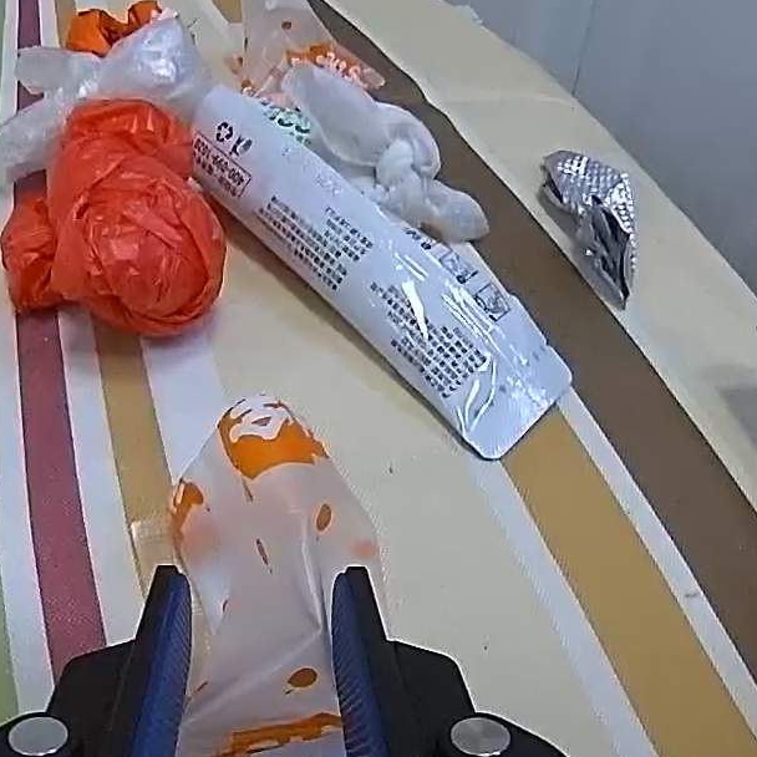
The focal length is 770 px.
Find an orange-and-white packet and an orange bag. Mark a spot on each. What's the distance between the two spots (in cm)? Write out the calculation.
Orange-and-white packet: pixel (264, 518), depth ≈ 12.7 cm
Orange bag: pixel (120, 237), depth ≈ 17.1 cm
Gap in the image plane ≈ 6.6 cm
Depth gap = 17.1 − 12.7 = 4.4 cm
Straight-line distance = √(gap in the image plane² + depth gap²) = √(6.6² + 4.4²) = 7.9 cm
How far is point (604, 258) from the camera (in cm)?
22.4
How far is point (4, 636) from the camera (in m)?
0.15
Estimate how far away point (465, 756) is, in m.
0.07
